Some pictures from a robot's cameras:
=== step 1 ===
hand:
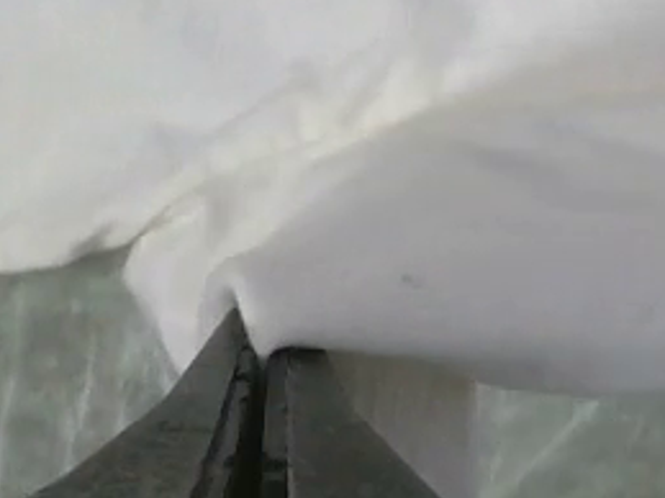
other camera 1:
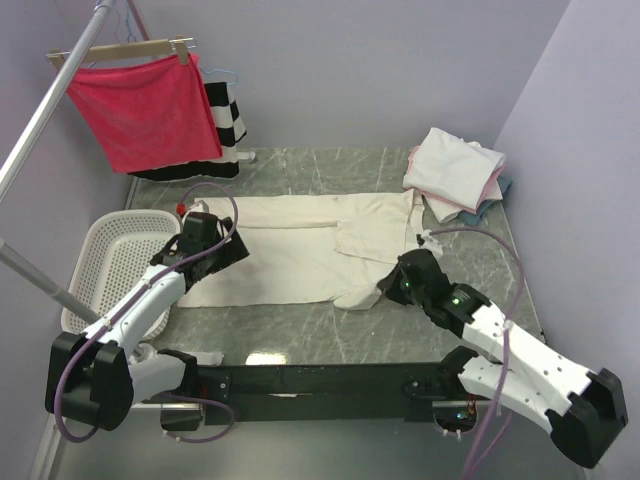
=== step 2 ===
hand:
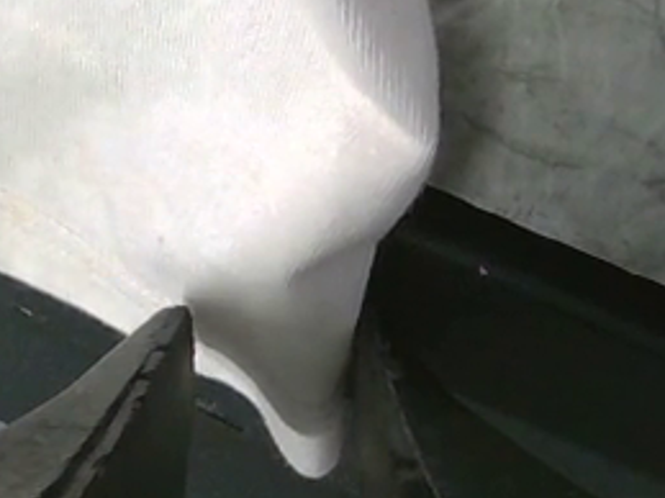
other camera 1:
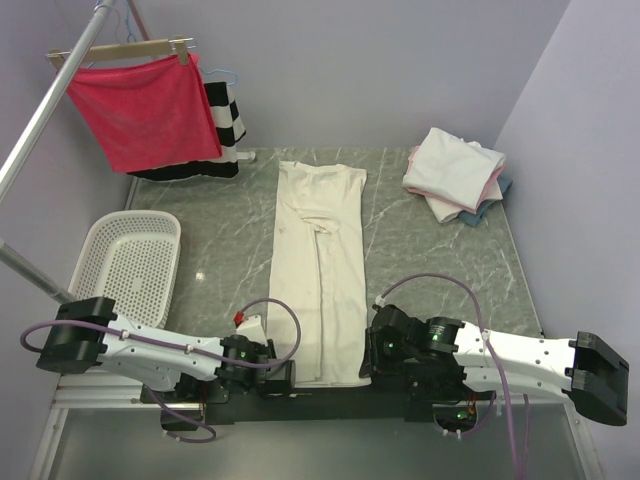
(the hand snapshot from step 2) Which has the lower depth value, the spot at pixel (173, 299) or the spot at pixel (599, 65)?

The spot at pixel (599, 65).

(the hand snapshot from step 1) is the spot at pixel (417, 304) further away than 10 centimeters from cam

Yes.

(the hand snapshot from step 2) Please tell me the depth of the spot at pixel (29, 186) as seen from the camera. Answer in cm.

15.5 centimeters.

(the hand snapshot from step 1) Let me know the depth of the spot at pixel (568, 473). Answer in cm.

23.8 centimeters.

